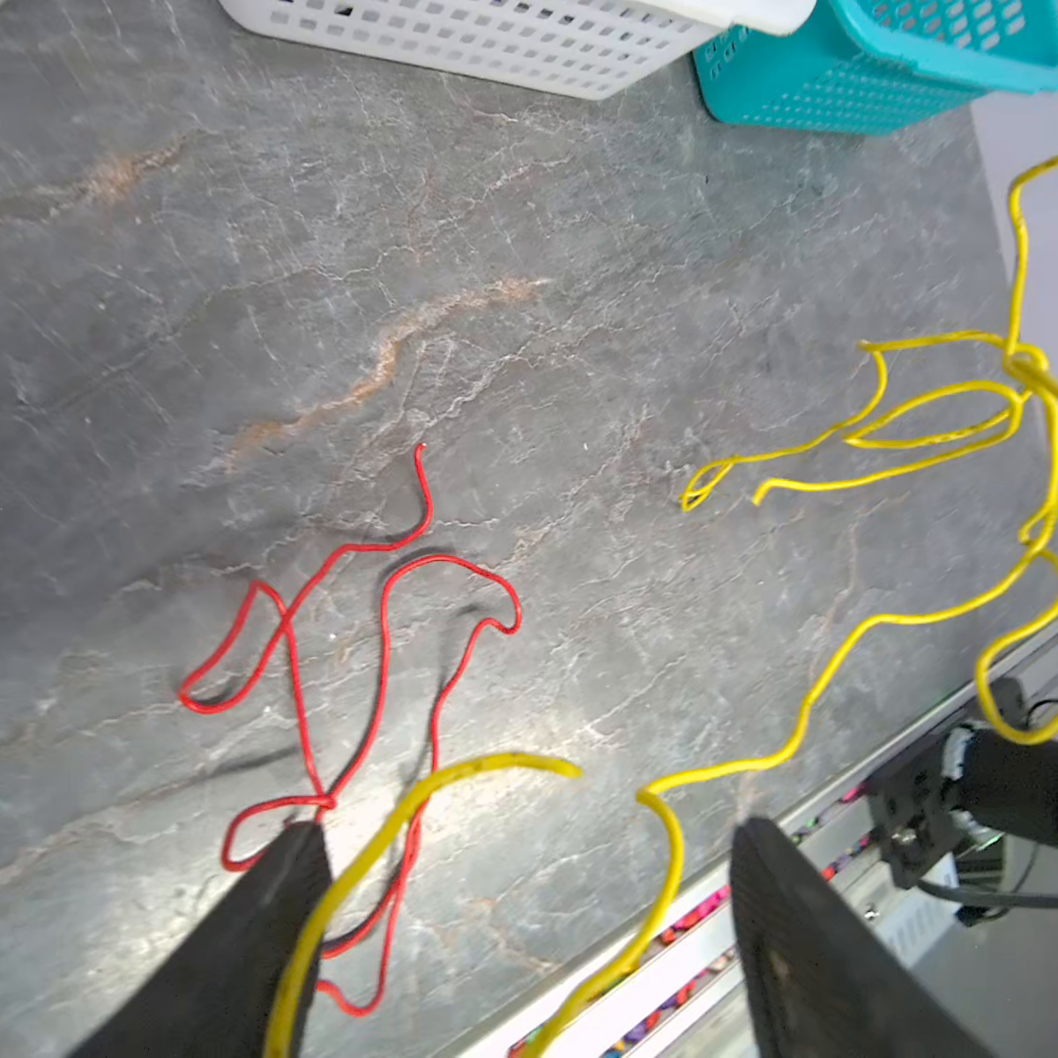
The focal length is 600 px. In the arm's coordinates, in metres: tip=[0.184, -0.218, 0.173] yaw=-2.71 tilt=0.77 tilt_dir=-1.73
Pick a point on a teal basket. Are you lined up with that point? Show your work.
Teal basket: pixel (834, 71)
Where the gripper would land if lowered vertically: (317, 718)
Gap right in the image ≈ 0.235 m
Gap up in the image ≈ 0.302 m
Image right, in the arm's axes = (cos(yaw), sin(yaw)) = (cos(-2.71), sin(-2.71)) = (-0.908, -0.418)
Image up, in the arm's axes = (-sin(yaw), cos(yaw)) = (0.418, -0.908)
Move = gap right * image right + gap up * image up = 0.235 * (-0.908, -0.418) + 0.302 * (0.418, -0.908) = (-0.087, -0.372) m
Target = tip + move = (0.184, -0.218) + (-0.087, -0.372) = (0.097, -0.590) m
Distance to move = sqrt((-0.087)^2 + (-0.372)^2) = 0.382 m
Lined up (within 0.02 m)? 0.382 >= 0.02, so no
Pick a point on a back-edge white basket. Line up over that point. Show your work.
Back-edge white basket: pixel (557, 46)
Where the gripper would land if lowered vertically: (317, 718)
Gap right in the image ≈ 0.079 m
Gap up in the image ≈ 0.267 m
Image right, in the arm's axes = (cos(yaw), sin(yaw)) = (cos(-2.71), sin(-2.71)) = (-0.908, -0.418)
Image up, in the arm's axes = (-sin(yaw), cos(yaw)) = (0.418, -0.908)
Move = gap right * image right + gap up * image up = 0.079 * (-0.908, -0.418) + 0.267 * (0.418, -0.908) = (0.040, -0.275) m
Target = tip + move = (0.184, -0.218) + (0.040, -0.275) = (0.224, -0.493) m
Distance to move = sqrt(0.040^2 + (-0.275)^2) = 0.278 m
Lined up before moving (within 0.02 m)? 0.278 >= 0.02, so no
